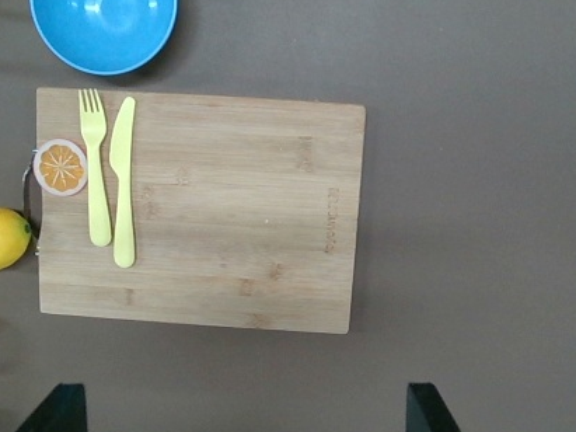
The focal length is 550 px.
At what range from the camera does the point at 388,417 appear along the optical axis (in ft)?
1.982

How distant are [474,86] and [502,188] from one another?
10.8 cm

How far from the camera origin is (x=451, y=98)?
539 millimetres

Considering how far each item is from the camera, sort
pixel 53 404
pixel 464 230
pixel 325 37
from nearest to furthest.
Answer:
pixel 53 404
pixel 325 37
pixel 464 230

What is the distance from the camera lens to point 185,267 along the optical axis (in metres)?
0.565

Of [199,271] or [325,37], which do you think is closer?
[325,37]

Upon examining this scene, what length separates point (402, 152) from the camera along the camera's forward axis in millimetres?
549

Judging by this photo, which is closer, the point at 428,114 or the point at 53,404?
the point at 53,404

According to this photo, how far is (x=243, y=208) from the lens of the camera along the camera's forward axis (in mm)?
550

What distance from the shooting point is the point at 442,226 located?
22.17 inches

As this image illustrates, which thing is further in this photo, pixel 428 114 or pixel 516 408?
pixel 516 408

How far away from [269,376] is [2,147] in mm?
372

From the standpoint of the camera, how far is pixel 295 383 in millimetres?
599

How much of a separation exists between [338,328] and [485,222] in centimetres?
18.8

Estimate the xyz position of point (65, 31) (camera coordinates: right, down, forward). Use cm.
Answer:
(-21.0, -17.4, 50.0)

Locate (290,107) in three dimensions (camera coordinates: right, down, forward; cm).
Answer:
(0.3, -10.7, 52.9)

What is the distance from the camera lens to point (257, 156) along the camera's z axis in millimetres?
539

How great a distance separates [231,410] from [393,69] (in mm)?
402

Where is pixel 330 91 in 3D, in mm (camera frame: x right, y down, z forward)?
(42, -124, 539)

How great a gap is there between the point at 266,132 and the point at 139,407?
0.335 metres

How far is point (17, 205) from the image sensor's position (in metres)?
0.567

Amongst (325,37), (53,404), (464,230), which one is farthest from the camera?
(464,230)

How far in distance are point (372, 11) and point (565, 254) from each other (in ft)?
1.046
